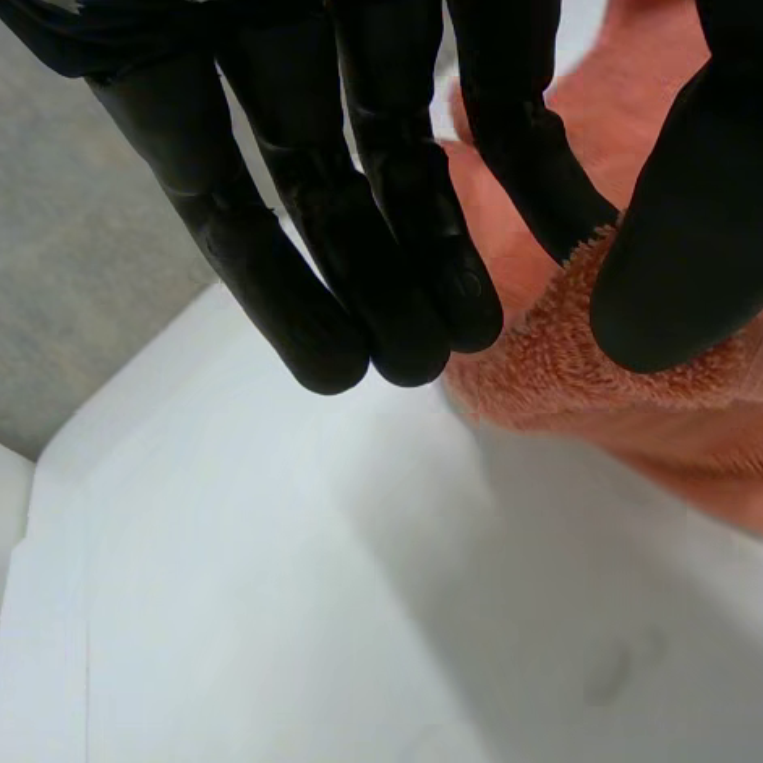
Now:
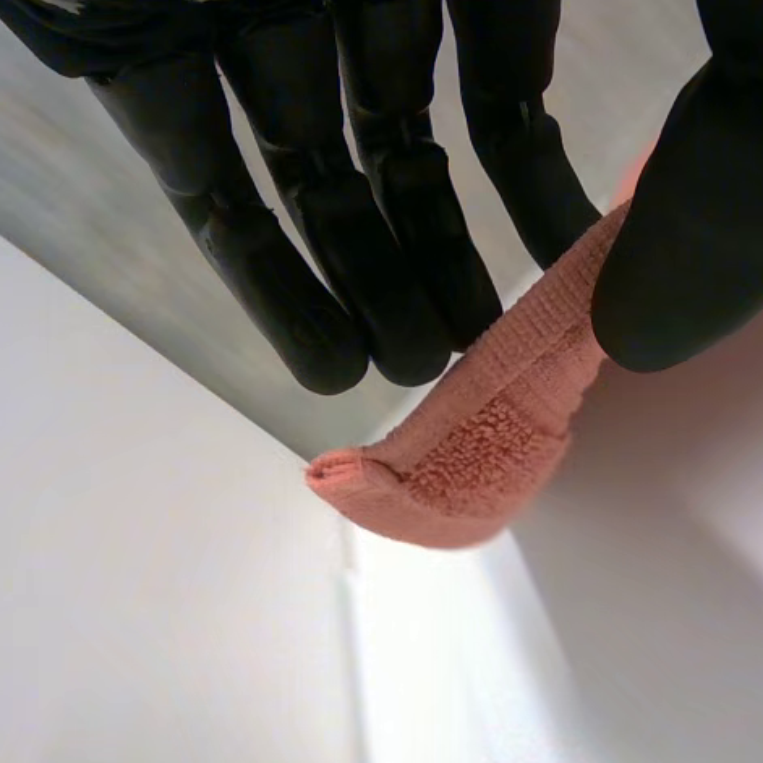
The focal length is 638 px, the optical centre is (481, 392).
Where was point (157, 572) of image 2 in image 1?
out of view
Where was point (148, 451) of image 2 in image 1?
out of view
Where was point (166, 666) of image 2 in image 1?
out of view
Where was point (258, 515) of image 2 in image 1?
out of view
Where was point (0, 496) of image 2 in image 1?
out of view
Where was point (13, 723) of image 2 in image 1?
out of view
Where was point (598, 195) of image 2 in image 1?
hidden
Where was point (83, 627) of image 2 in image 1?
out of view
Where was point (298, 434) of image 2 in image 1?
out of view
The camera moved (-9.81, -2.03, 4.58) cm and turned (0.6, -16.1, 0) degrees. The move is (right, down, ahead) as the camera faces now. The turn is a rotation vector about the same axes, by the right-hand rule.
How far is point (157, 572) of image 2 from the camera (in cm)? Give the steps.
In image 1: out of view, so can't triangulate
Depth ~ 35.5 cm
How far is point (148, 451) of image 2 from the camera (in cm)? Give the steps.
In image 1: out of view, so can't triangulate
Depth ~ 43.7 cm
